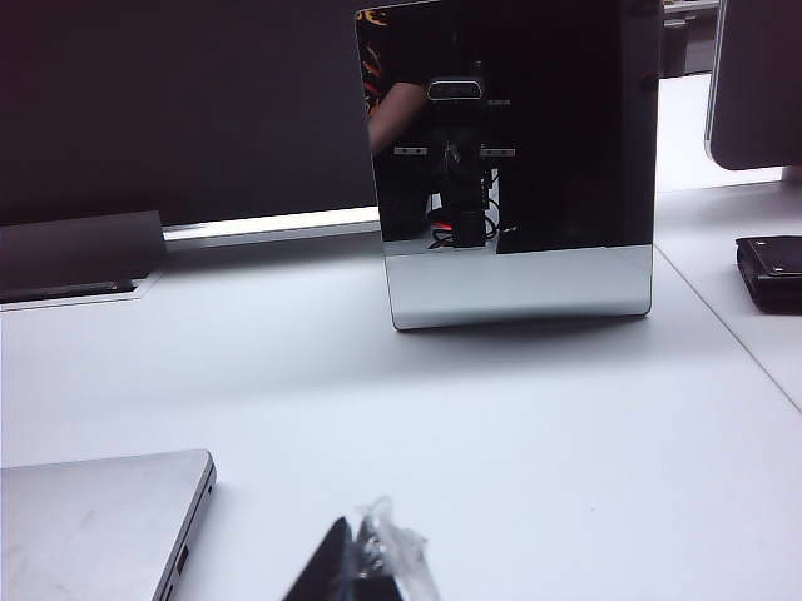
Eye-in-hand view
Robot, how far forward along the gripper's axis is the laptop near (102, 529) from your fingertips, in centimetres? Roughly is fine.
Approx. 12 cm
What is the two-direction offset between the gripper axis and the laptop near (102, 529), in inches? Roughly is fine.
Left 6 in; down 6 in
